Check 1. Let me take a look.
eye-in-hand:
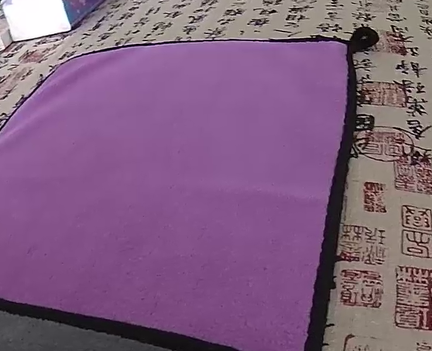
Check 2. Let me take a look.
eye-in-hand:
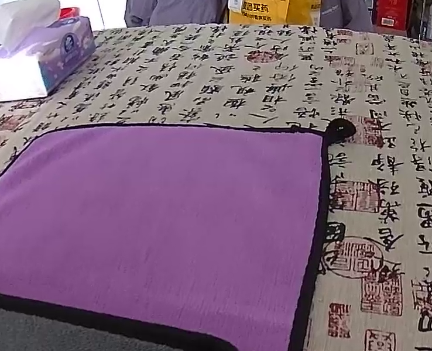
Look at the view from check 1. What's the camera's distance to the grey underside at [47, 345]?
Around 186 mm.
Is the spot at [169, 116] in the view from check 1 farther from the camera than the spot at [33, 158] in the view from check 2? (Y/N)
N.
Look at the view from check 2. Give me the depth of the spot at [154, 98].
Around 460 mm.
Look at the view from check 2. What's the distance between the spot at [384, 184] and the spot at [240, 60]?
Around 270 mm.
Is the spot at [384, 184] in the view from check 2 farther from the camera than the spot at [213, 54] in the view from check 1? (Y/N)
N.
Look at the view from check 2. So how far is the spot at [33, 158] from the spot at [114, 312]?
Around 210 mm.
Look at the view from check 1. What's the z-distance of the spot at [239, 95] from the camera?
Around 320 mm.
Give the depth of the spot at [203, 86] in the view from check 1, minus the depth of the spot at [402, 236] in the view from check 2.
66 mm.
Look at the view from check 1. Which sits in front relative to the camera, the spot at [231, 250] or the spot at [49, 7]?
The spot at [231, 250].
